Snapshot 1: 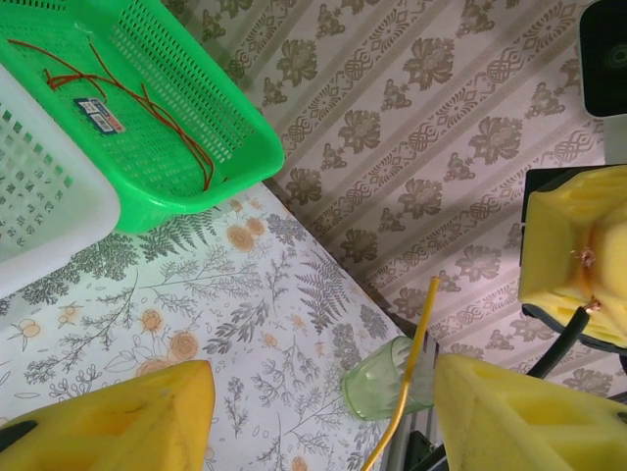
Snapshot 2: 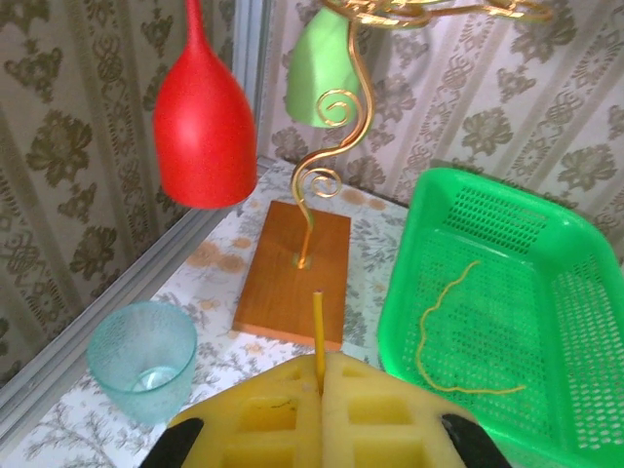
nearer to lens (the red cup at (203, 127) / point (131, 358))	The red cup at (203, 127)
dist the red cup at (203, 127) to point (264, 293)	8.7 inches
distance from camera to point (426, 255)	21.7 inches
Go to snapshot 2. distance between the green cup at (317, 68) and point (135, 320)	11.3 inches
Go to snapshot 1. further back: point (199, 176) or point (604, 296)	Point (199, 176)
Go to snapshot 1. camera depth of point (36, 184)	11.0 inches
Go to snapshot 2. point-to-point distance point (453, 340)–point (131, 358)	13.9 inches
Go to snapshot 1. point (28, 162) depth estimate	10.8 inches
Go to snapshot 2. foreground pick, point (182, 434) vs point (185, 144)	Point (182, 434)
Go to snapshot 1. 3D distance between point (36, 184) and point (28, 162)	0.7 inches
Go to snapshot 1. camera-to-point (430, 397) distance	16.3 inches
